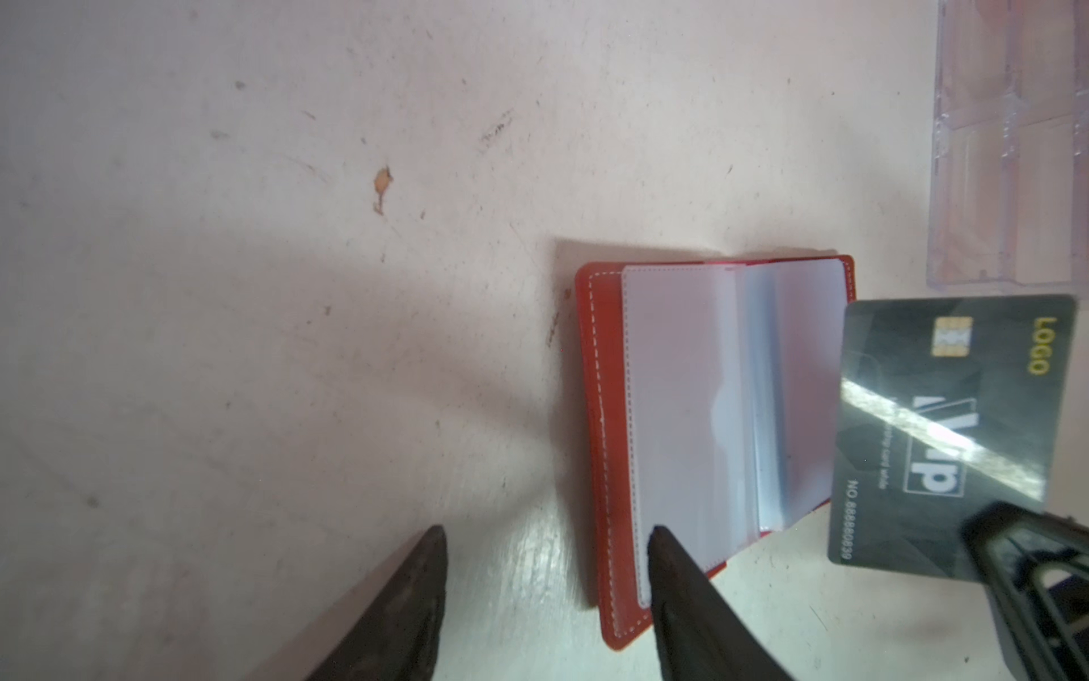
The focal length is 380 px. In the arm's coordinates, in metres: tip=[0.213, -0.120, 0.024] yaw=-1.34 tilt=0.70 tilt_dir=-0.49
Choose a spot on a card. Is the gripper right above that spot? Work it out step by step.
Card: at (950, 367)
Going straight down, the gripper lands at: (523, 527)
Offset right in the picture ≈ 0.124 m
Offset up in the picture ≈ 0.041 m
Picture right, in the arm's axes = (cos(yaw), sin(yaw)) = (cos(-1.34), sin(-1.34)) = (0.229, -0.973)
Picture up, in the arm's axes = (-sin(yaw), cos(yaw)) = (0.973, 0.229)
Move = offset right * picture right + offset up * picture up = 0.124 * (0.229, -0.973) + 0.041 * (0.973, 0.229) = (0.068, -0.111) m
Target = tip + move = (0.213, -0.120) + (0.068, -0.111) = (0.281, -0.231) m
Length of the move = sqrt(0.068^2 + (-0.111)^2) = 0.130 m
Lined up (within 0.02 m)? 0.130 >= 0.02, so no
